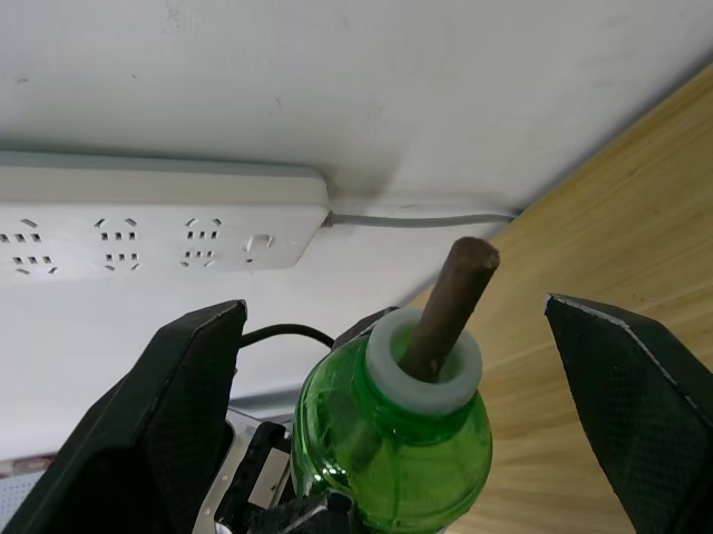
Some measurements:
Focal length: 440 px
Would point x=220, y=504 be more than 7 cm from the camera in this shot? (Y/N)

Y.

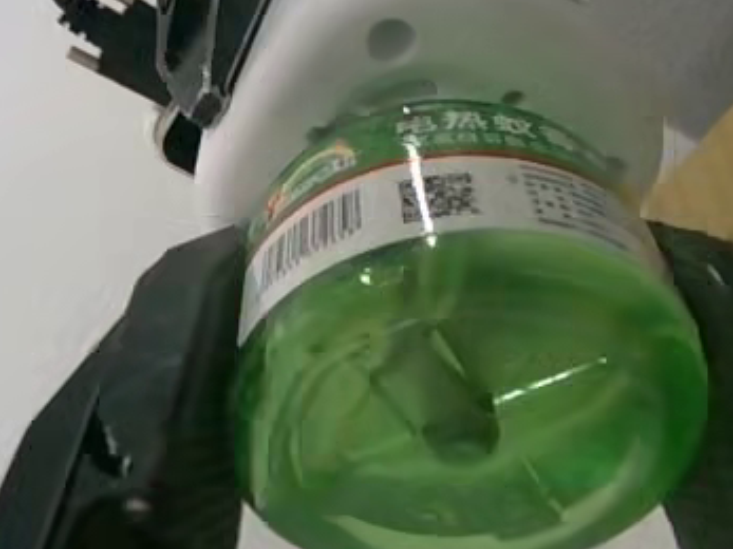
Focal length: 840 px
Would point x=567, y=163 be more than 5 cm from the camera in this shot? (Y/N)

Y.

